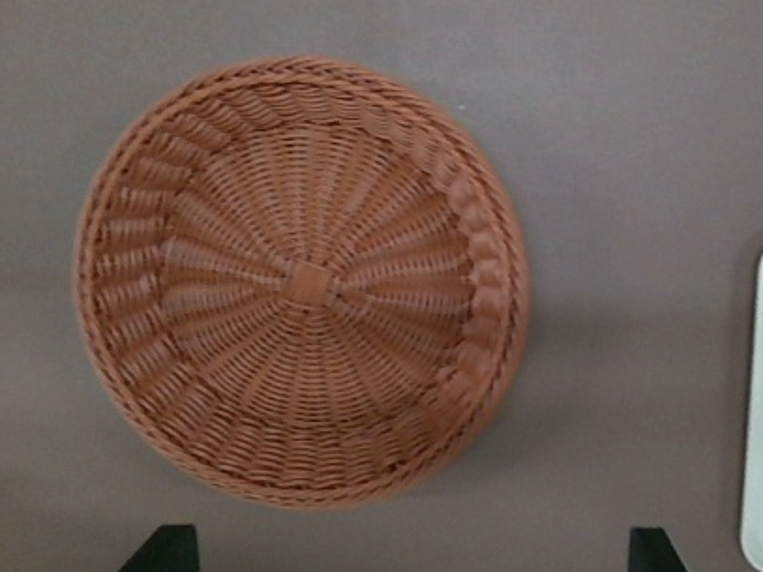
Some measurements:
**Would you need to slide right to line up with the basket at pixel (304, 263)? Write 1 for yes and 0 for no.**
0

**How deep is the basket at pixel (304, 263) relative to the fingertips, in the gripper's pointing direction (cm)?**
34.5

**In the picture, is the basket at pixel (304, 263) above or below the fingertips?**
above

